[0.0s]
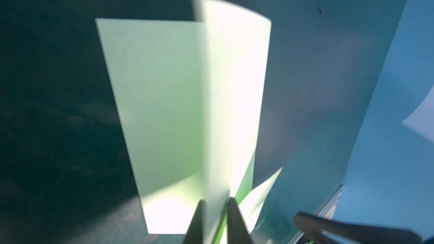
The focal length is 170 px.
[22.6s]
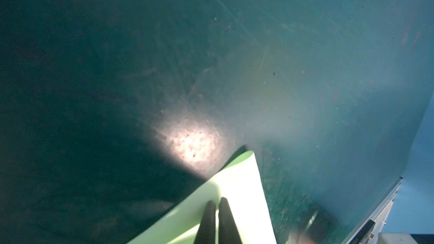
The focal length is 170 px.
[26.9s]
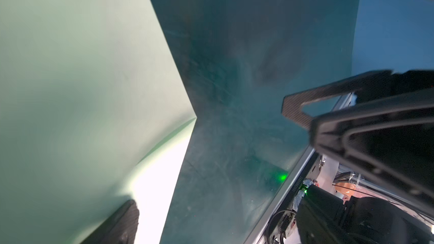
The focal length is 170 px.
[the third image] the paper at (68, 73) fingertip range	0.089 m
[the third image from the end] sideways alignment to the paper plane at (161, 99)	Left by 0.027 m
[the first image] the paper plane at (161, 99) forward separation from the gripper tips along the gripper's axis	0.016 m
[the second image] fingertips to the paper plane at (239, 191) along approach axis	0.009 m
